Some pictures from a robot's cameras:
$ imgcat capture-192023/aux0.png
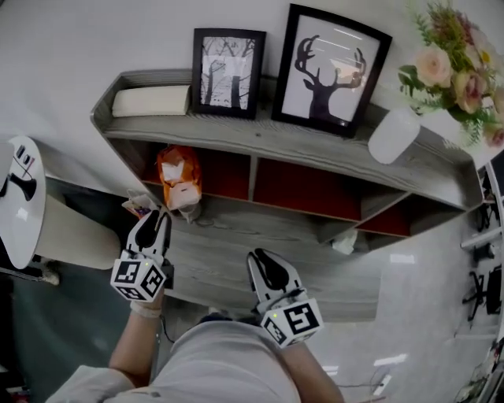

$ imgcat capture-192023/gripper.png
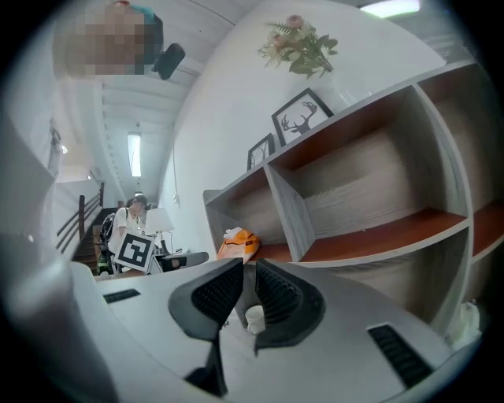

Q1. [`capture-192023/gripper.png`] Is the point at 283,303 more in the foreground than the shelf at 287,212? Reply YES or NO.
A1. YES

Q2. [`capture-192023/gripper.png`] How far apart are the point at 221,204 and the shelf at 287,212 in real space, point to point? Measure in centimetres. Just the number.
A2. 32.5

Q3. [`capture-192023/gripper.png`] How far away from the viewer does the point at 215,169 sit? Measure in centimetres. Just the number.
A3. 66.7

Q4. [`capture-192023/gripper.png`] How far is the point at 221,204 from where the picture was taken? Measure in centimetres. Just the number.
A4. 48.9

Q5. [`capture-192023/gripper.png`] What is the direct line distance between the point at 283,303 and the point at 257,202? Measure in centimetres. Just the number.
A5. 37.4

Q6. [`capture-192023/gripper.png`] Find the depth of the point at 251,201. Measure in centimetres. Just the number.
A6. 45.9

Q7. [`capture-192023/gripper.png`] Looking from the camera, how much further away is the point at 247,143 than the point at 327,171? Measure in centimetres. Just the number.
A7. 20.4

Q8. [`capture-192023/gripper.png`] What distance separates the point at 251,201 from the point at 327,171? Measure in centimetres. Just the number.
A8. 28.3

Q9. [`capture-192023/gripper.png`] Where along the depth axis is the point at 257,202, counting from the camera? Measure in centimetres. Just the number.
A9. 43.5

